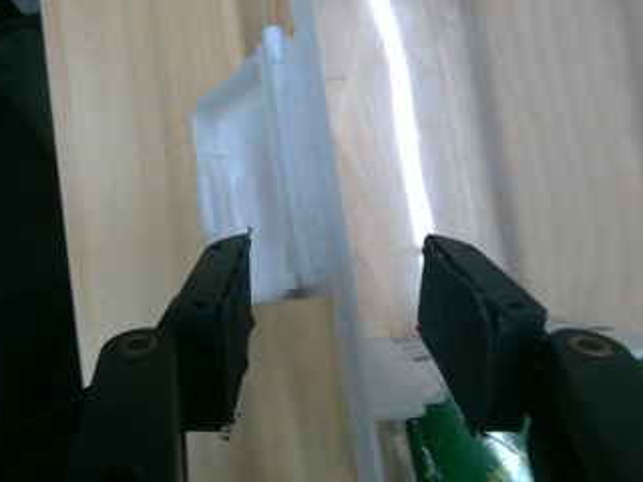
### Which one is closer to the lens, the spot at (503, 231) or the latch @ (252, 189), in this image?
latch @ (252, 189)

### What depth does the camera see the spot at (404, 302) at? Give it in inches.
7.6

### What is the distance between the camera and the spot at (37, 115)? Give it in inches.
10.6

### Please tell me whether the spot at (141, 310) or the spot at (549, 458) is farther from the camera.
spot at (141, 310)

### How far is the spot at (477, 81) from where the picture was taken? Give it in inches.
7.9

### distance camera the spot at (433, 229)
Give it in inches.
7.7

